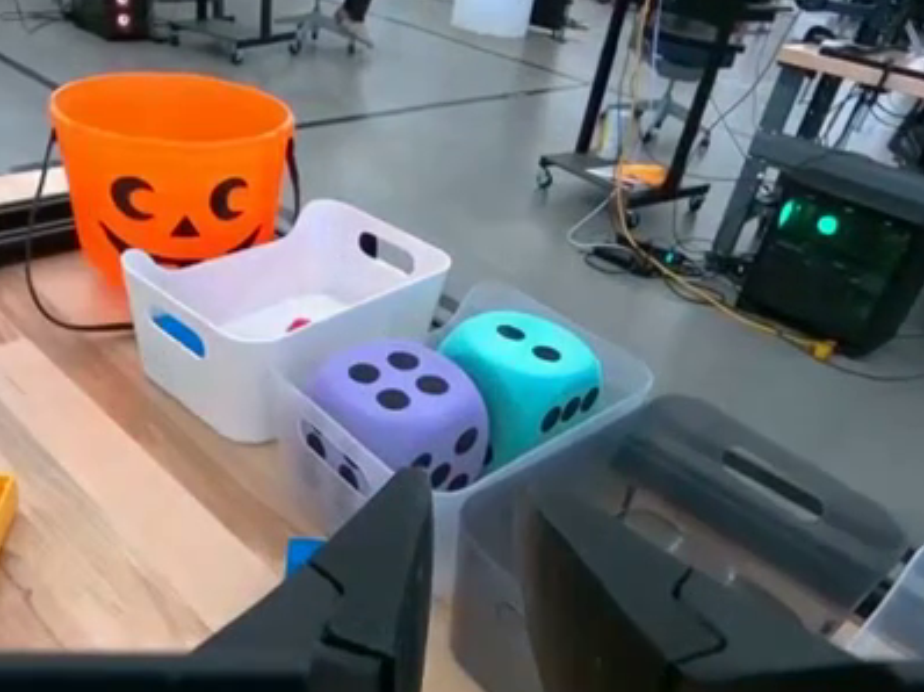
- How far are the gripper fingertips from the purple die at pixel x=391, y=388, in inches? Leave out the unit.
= 11.1
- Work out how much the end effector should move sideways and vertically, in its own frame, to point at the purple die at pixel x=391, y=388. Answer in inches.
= left 0.8, down 3.5
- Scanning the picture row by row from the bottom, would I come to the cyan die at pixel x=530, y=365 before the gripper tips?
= no
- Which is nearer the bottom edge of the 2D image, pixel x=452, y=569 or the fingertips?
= pixel x=452, y=569
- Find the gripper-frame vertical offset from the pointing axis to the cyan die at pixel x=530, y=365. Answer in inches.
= down 3.5
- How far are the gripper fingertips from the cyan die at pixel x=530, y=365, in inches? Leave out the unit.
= 12.7
